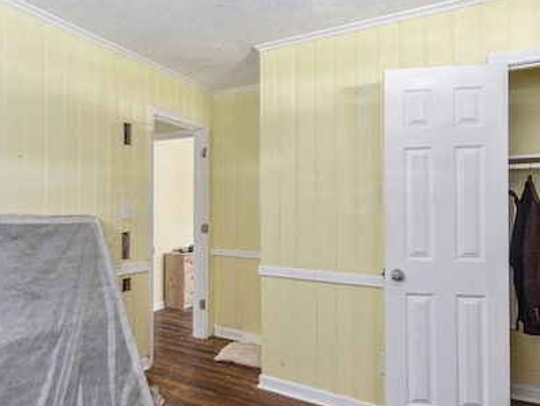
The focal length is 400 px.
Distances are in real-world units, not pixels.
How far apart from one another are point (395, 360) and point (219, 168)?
2493 millimetres

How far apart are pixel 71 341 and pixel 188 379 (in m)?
1.19

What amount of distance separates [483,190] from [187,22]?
2016mm

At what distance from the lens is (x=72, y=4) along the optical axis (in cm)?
229

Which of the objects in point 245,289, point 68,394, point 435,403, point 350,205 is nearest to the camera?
point 68,394

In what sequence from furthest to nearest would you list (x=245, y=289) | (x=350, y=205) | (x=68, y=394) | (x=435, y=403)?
(x=245, y=289) → (x=350, y=205) → (x=435, y=403) → (x=68, y=394)

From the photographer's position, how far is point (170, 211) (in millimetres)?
5567

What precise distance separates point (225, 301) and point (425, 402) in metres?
2.21

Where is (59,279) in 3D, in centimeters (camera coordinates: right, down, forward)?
(-124, 45, 219)

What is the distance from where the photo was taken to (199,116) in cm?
397

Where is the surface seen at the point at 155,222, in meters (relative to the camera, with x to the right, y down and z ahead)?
(-1.56, 0.27, 5.27)

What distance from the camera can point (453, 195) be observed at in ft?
7.85

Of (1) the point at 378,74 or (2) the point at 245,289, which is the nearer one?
(1) the point at 378,74

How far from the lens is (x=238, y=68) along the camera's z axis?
3.52 meters

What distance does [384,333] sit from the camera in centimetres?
260

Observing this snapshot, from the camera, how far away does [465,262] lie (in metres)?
2.37

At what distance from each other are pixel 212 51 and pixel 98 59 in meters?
0.85

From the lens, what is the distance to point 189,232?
6.00 m

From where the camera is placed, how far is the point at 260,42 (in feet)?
9.87

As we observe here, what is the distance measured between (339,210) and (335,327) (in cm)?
80

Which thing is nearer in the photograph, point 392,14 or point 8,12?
point 8,12

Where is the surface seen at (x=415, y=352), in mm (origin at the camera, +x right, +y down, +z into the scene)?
(811, 853, 2397)

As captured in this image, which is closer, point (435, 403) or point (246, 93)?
point (435, 403)
